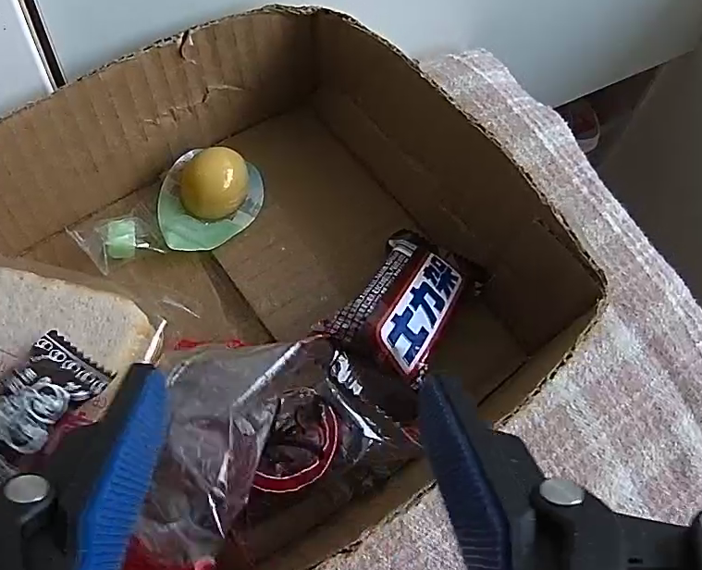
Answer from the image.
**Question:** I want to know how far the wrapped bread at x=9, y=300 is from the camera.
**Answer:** 6.4 in

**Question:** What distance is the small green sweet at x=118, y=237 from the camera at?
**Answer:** 8.1 in

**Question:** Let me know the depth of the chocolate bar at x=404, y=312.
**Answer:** 7.0 in

